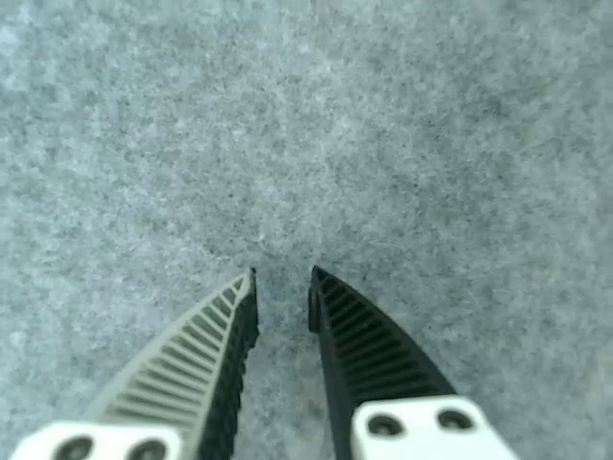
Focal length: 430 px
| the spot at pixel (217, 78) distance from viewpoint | 12 cm |
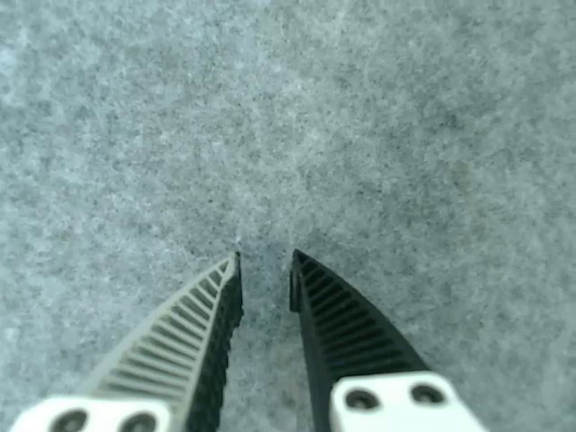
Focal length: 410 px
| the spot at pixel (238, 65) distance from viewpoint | 12 cm |
